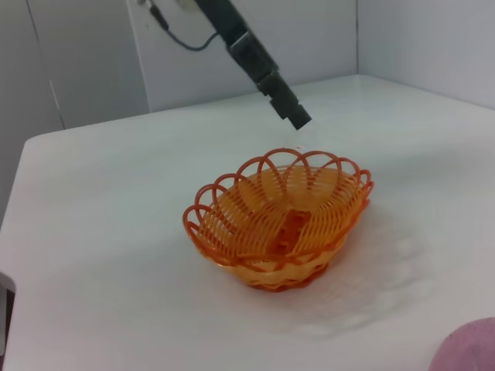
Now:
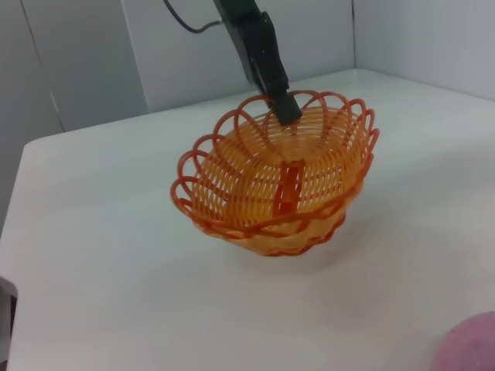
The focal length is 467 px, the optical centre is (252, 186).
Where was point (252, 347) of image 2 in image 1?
[250, 347]
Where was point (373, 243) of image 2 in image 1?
[372, 248]
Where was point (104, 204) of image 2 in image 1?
[104, 201]
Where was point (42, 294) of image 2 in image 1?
[40, 290]
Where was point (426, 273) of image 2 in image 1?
[425, 279]
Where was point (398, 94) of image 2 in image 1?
[400, 101]
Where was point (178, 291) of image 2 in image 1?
[176, 290]
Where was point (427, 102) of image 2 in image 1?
[429, 109]
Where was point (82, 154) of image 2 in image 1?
[83, 151]
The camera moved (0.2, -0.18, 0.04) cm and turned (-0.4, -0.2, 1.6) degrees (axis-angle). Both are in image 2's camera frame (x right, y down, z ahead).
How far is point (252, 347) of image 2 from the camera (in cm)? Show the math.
In image 1: (250, 347)
Lens distortion: small
Corrected for the turn = (250, 347) rotated by (0.4, 0.2, -1.6) degrees = (256, 343)
Shift in x = 256 - 252 = 4 px, too small to triangulate
Estimated depth ~ 26.8 cm
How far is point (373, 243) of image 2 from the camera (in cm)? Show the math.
In image 1: (372, 248)
Lens distortion: small
Corrected for the turn = (372, 248) rotated by (0.4, 0.2, -1.6) degrees = (375, 241)
Shift in x = 375 - 373 = 2 px, too small to triangulate
Estimated depth ~ 34.7 cm
